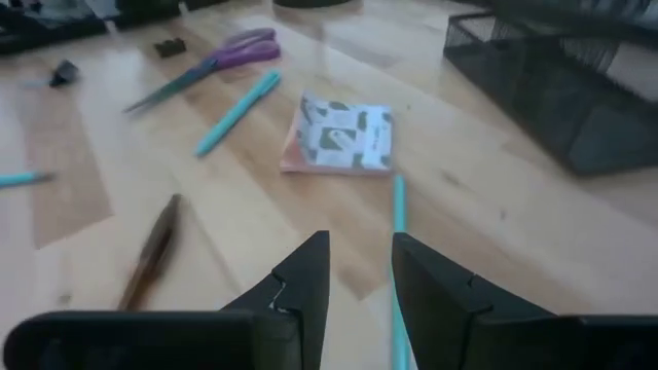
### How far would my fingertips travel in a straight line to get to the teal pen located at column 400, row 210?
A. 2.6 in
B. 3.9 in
B.

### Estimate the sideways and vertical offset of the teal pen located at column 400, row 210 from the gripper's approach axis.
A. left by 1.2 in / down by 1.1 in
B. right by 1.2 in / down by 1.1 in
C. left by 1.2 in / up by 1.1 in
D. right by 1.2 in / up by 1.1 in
B.

